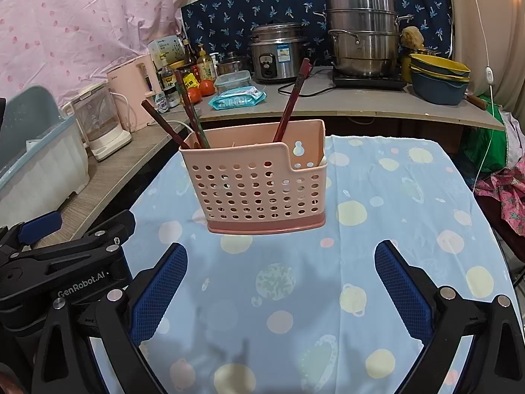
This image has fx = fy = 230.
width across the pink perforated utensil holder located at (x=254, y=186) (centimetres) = 17.7
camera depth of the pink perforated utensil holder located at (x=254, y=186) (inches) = 11.6
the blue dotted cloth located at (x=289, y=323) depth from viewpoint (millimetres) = 229
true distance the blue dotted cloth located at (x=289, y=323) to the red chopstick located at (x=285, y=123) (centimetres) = 24.4
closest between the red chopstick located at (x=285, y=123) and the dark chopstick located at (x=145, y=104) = dark chopstick
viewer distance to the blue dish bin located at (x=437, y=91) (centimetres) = 59.9
